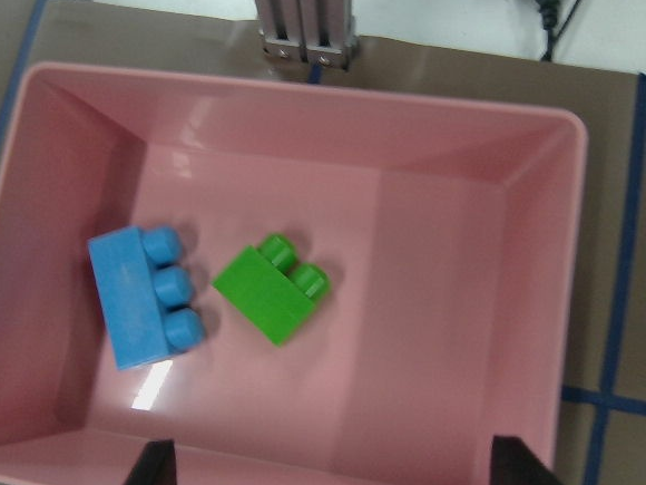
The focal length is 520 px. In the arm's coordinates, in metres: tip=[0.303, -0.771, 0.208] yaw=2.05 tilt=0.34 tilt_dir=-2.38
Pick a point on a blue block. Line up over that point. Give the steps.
Blue block: at (145, 291)
Spot straight below the gripper: (340, 407)
Offset right in the picture ≈ -0.130 m
Offset up in the picture ≈ 0.082 m
Picture right, in the arm's axes = (cos(yaw), sin(yaw)) = (cos(2.05), sin(2.05)) = (-0.461, 0.887)
Picture up, in the arm's axes = (-sin(yaw), cos(yaw)) = (-0.887, -0.461)
Move = offset right × picture right + offset up × picture up = -0.130 × (-0.461, 0.887) + 0.082 × (-0.887, -0.461) = (-0.013, -0.153) m
New position = tip + move = (0.303, -0.771) + (-0.013, -0.153) = (0.290, -0.924) m
Length of the move = √((-0.013)² + (-0.153)²) = 0.154 m
Lined up before the move (within 0.02 m)? 0.154 ≥ 0.02, so no
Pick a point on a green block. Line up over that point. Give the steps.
Green block: at (275, 297)
Spot straight below the gripper: (340, 407)
Offset right in the picture ≈ -0.039 m
Offset up in the picture ≈ 0.074 m
Picture right, in the arm's axes = (cos(yaw), sin(yaw)) = (cos(2.05), sin(2.05)) = (-0.461, 0.887)
Picture up, in the arm's axes = (-sin(yaw), cos(yaw)) = (-0.887, -0.461)
Move = offset right × picture right + offset up × picture up = -0.039 × (-0.461, 0.887) + 0.074 × (-0.887, -0.461) = (-0.048, -0.069) m
New position = tip + move = (0.303, -0.771) + (-0.048, -0.069) = (0.255, -0.840) m
Length of the move = √((-0.048)² + (-0.069)²) = 0.084 m
Lined up before the move (within 0.02 m)? 0.084 ≥ 0.02, so no
